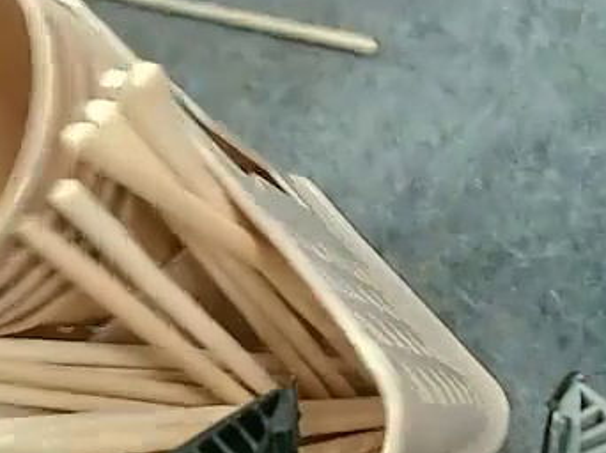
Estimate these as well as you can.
I'd like the distance from the camera to the spot at x=481, y=179.
The camera is 12.2in from the spot at x=481, y=179.
Which is farther from the spot the photo was taken from, the spot at x=518, y=390 or the spot at x=165, y=41?
The spot at x=165, y=41 is the farther one.
Measure the spot at x=475, y=275 to the spot at x=481, y=179, straight line.
~1.5in
Estimate the real-world distance between the spot at x=165, y=41 and the spot at x=413, y=154.
I get 5.6in.
What depth does the camera see the spot at x=475, y=275 at?
Depth: 11.8in.
Give me the direct distance from the spot at x=599, y=34 to the spot at x=463, y=276.
About 4.2in.
How far is the spot at x=413, y=154 from me, looking through this camera?
Around 12.8in.
